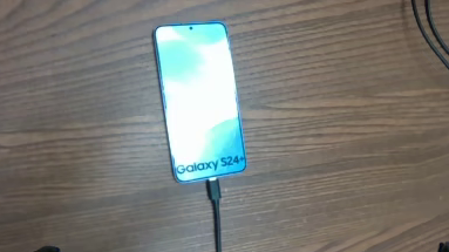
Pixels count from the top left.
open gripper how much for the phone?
7.5 cm

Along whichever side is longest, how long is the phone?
15.6 cm

